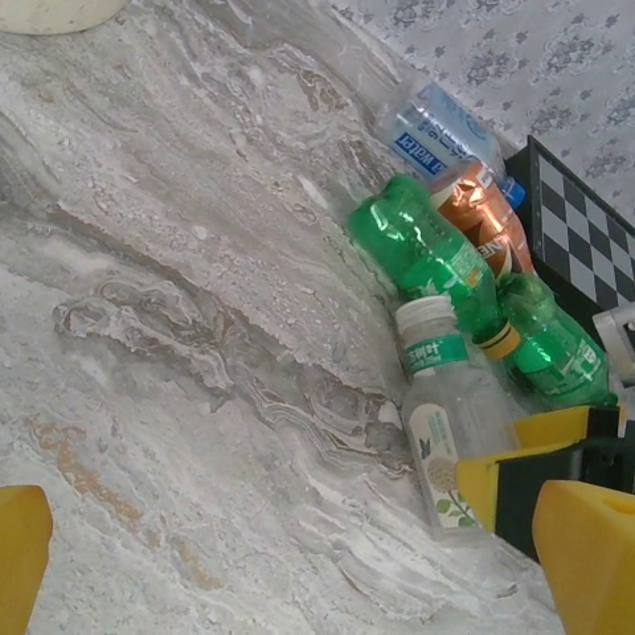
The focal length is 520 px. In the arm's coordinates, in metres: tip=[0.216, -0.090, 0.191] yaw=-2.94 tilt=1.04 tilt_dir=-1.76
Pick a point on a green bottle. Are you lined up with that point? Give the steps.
Green bottle: at (427, 257)
Where the gripper would land if lowered vertically: (71, 553)
Gap right in the picture: about 0.206 m
Gap up in the picture: about 0.204 m
Picture right, in the arm's axes = (cos(yaw), sin(yaw)) = (cos(-2.94), sin(-2.94)) = (-0.980, -0.200)
Picture up, in the arm's axes = (-sin(yaw), cos(yaw)) = (0.200, -0.980)
Move = gap right * picture right + gap up * picture up = 0.206 * (-0.980, -0.200) + 0.204 * (0.200, -0.980) = (-0.161, -0.241) m
New position = tip + move = (0.216, -0.090) + (-0.161, -0.241) = (0.055, -0.331) m
Length of the move = sqrt((-0.161)^2 + (-0.241)^2) = 0.290 m
Lined up (within 0.02 m)? 0.290 >= 0.02, so no
